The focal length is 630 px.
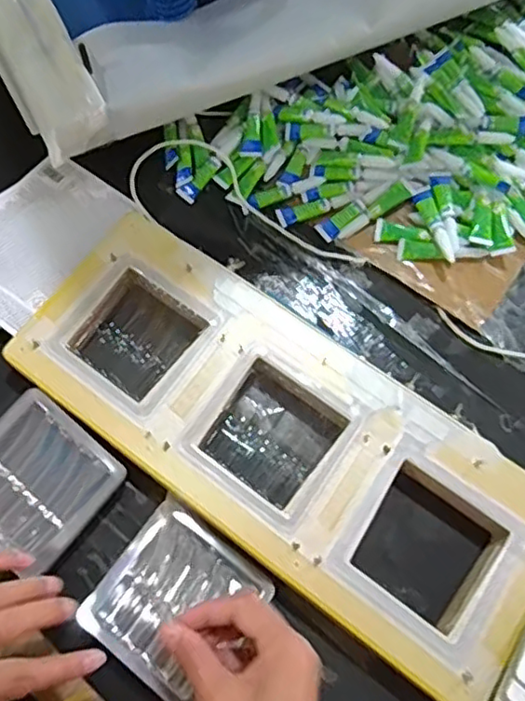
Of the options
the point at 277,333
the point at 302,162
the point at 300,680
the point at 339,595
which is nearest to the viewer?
the point at 300,680

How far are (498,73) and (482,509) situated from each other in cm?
42.7

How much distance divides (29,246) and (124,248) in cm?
9.3

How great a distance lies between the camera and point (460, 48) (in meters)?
0.639

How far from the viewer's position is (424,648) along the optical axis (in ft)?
1.492

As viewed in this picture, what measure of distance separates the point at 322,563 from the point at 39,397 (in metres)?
0.249

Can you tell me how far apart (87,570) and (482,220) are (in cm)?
44.7

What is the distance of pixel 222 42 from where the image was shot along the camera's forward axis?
54.9cm

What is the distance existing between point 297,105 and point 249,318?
0.769 feet

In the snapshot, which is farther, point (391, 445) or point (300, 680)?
point (391, 445)

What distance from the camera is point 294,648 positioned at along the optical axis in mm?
363

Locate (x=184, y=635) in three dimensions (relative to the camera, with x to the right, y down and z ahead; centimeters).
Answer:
(-4.6, 16.5, 38.1)

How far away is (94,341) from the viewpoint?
520 mm

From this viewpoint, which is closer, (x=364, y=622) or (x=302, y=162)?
(x=364, y=622)

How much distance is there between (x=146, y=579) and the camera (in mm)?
468

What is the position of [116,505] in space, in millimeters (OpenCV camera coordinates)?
(-116, 122, 506)

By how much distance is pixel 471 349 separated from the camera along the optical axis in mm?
558

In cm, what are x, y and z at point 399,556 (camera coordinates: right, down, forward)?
(10.3, 15.4, 50.0)

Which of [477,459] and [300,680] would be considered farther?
[477,459]

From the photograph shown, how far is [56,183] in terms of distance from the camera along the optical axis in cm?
58.5

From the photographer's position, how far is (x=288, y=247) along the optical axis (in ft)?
1.903

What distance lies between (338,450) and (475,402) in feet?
0.451

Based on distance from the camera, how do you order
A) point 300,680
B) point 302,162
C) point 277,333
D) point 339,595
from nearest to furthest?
point 300,680, point 339,595, point 277,333, point 302,162
